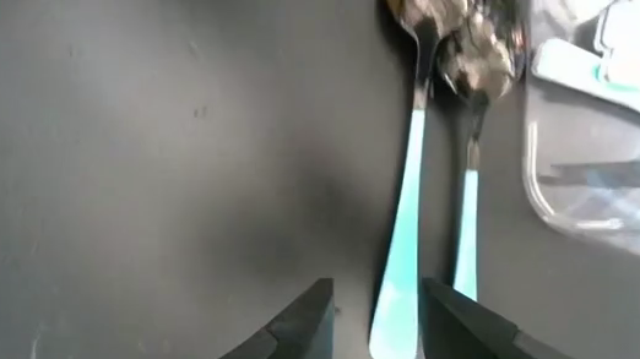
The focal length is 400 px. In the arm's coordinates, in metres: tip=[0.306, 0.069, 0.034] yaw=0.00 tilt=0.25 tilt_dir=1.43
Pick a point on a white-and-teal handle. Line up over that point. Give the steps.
White-and-teal handle: pixel (396, 319)
Spot straight below the gripper: (363, 267)
Error right in the image ~ 0.013 m
Error up in the image ~ -0.019 m
Image right, in the arm's axes = (cos(yaw), sin(yaw)) = (cos(0.00), sin(0.00)) = (1.000, 0.000)
Image up, in the arm's axes = (-sin(yaw), cos(yaw)) = (0.000, 1.000)
Move = error right * image right + error up * image up = 0.013 * (1.000, 0.000) + (-0.019) * (0.000, 1.000) = (0.013, -0.019) m
New position = tip + move = (0.306, 0.069) + (0.013, -0.019) = (0.319, 0.050) m
Length of the move = sqrt(0.013**2 + (-0.019)**2) = 0.023 m
Lined up to begin with (within 0.02 m)? 0.023 >= 0.02, so no
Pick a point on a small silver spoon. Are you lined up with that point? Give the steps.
Small silver spoon: pixel (428, 18)
Spot straight below the gripper: (363, 267)
Error right in the image ~ 0.022 m
Error up in the image ~ 0.086 m
Image right, in the arm's axes = (cos(yaw), sin(yaw)) = (cos(0.00), sin(0.00)) = (1.000, 0.000)
Image up, in the arm's axes = (-sin(yaw), cos(yaw)) = (0.000, 1.000)
Move = error right * image right + error up * image up = 0.022 * (1.000, 0.000) + 0.086 * (0.000, 1.000) = (0.022, 0.086) m
New position = tip + move = (0.306, 0.069) + (0.022, 0.086) = (0.328, 0.155) m
Length of the move = sqrt(0.022**2 + 0.086**2) = 0.089 m
Lined up (within 0.02 m)? 0.089 >= 0.02, so no
